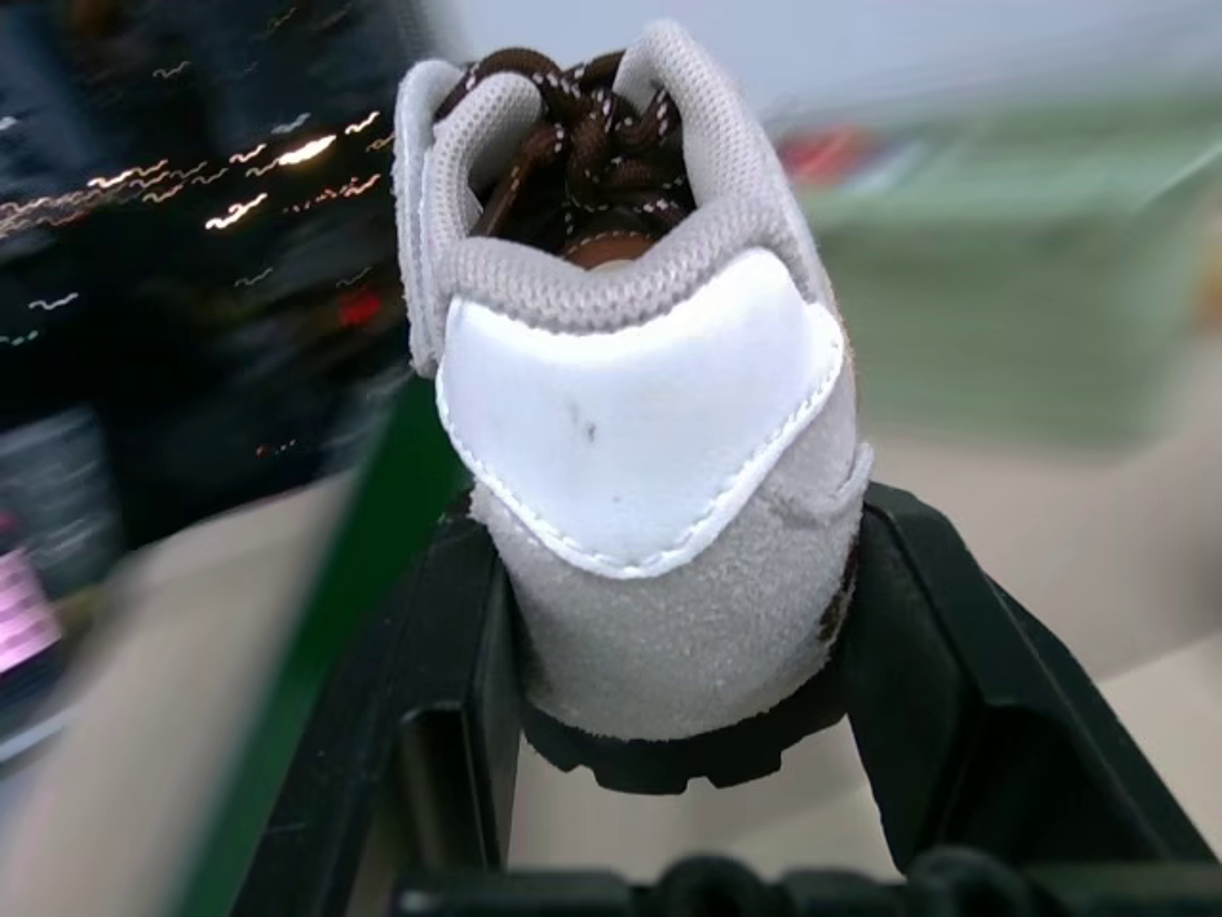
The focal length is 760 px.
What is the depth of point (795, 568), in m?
0.07
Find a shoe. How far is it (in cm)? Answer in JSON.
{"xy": [631, 459], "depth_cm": 6.4}
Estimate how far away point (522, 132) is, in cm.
8.5
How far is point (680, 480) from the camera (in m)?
0.07
